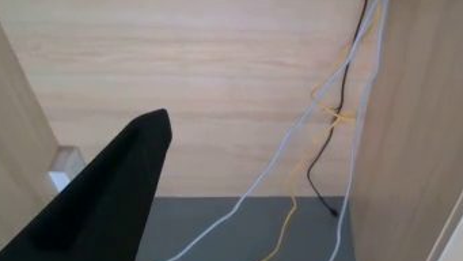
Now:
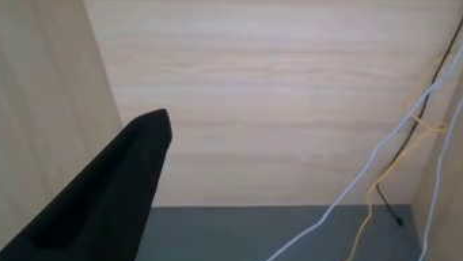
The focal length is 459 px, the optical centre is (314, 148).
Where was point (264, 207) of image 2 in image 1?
[199, 197]
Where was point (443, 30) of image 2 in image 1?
[348, 18]
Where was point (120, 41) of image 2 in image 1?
[27, 28]
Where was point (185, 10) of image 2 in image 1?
out of view
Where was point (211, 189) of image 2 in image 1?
hidden
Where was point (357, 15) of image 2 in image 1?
[258, 3]
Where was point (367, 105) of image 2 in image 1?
[285, 94]
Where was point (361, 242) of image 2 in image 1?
[292, 233]
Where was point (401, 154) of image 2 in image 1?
[327, 145]
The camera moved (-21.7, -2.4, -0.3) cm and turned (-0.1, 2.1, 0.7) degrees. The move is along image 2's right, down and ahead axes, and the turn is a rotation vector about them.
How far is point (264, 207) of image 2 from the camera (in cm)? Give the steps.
Match in image 1: (199, 197)
Lens distortion: small
Without the rotation = (199, 197) rotated by (0.1, -2.1, -0.7) degrees = (182, 198)
Parallax in x = 182 − 264 = -82 px
Pixels from centre = 182 − 314 = -132 px
Depth = (focal length × move right − pixels from centre × move ahead) / parallax = (459 × (-21.7) − (-132) × (-0.3)) / (-82) = (-9960.3 − 39.6) / (-82) = -9999.9 / (-82) = 121.9 cm
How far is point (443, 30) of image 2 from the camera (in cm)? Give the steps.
Match in image 1: (348, 18)
Lens distortion: small
Without the rotation = (348, 18) rotated by (0.1, -2.1, -0.7) degrees = (330, 17)
Parallax in x = 330 − 443 = -113 px
Pixels from centre = 330 − 314 = 16 px
Depth = (focal length × move right − pixels from centre × move ahead) / parallax = (459 × (-21.7) − 16 × (-0.3)) / (-113) = (-9960.3 − (-4.8)) / (-113) = -9955.5 / (-113) = 88.1 cm
